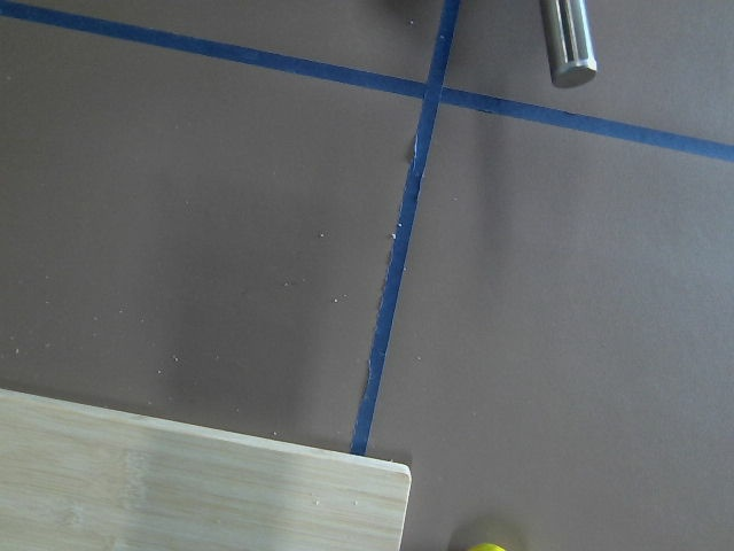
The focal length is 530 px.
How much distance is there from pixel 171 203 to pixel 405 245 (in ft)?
0.513

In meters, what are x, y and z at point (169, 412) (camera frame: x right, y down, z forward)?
(-0.131, 0.092, 0.350)

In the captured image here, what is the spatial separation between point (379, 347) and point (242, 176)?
14.4cm

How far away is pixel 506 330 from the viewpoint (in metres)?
0.347

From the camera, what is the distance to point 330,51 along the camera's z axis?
0.347 metres

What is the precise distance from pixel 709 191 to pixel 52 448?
45.5 centimetres

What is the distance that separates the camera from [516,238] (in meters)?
0.346

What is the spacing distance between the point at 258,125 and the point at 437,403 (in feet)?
0.711

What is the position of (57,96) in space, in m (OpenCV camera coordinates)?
(-0.206, -0.117, 0.350)

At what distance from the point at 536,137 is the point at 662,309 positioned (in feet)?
0.457

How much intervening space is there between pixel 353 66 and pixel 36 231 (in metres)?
0.237

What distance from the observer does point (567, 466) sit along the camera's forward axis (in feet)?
1.139

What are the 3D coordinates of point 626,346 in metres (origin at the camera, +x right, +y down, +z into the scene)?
(0.169, 0.047, 0.346)

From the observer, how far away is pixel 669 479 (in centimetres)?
34.6

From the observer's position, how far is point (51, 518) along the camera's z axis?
0.337m

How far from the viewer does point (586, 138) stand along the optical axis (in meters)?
0.345

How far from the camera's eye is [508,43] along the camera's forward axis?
0.346 m

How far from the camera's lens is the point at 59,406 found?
1.114 ft
